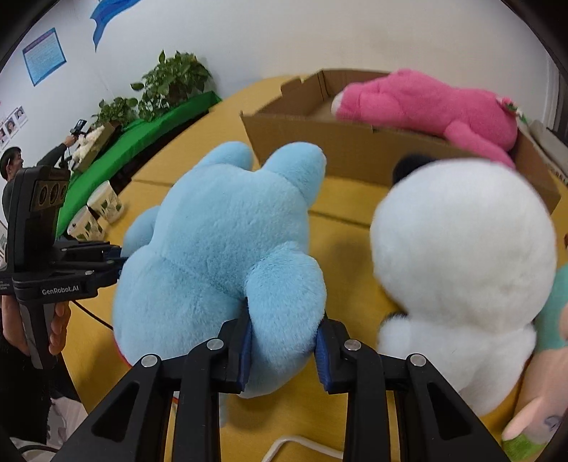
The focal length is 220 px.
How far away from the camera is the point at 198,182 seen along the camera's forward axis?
0.117m

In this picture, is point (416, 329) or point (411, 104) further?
point (411, 104)

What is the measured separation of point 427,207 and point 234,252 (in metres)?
0.107

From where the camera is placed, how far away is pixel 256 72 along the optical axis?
885mm

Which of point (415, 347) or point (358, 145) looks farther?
point (358, 145)

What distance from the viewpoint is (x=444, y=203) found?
3.69 inches

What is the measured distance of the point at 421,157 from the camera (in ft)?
0.498

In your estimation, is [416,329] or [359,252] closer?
[416,329]

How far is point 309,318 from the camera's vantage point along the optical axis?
91mm

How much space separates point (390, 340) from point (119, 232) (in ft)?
1.506

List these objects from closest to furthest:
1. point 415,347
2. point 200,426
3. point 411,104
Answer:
1. point 200,426
2. point 415,347
3. point 411,104

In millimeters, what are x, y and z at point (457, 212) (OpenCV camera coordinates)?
(88, -11, 86)

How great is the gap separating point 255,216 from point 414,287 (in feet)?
0.323

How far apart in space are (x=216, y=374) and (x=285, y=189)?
96mm

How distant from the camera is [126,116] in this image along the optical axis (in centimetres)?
131.8

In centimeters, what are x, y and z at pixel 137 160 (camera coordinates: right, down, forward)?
(-68.5, -34.6, 83.8)

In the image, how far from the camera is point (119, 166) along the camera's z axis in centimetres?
74.5

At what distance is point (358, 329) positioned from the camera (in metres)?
0.166

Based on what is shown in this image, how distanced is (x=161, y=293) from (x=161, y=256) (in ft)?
0.072

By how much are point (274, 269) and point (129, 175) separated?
105.1 cm

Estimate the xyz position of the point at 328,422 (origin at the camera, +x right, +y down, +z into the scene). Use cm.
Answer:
(3.6, 14.6, 12.0)

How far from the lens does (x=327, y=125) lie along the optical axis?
0.219 meters

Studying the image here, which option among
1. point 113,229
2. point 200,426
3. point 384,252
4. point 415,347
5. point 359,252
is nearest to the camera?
point 200,426
